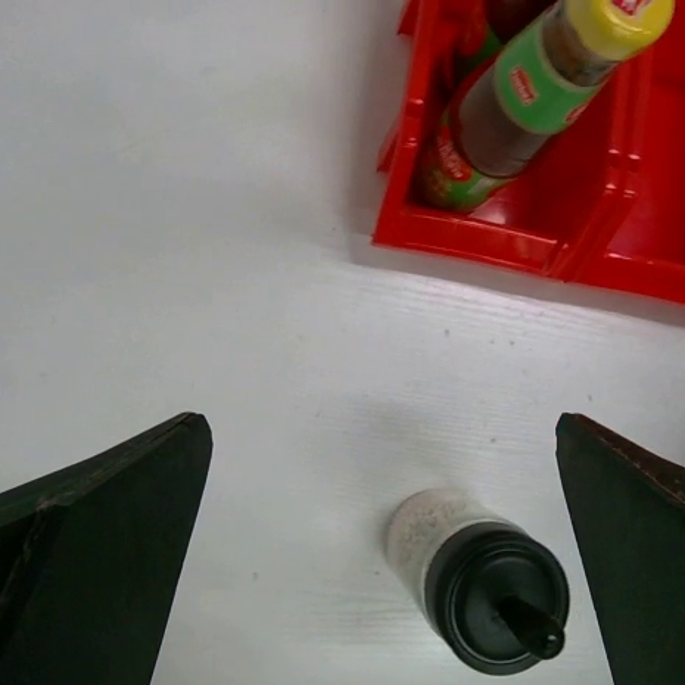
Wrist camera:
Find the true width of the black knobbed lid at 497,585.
0.058 m
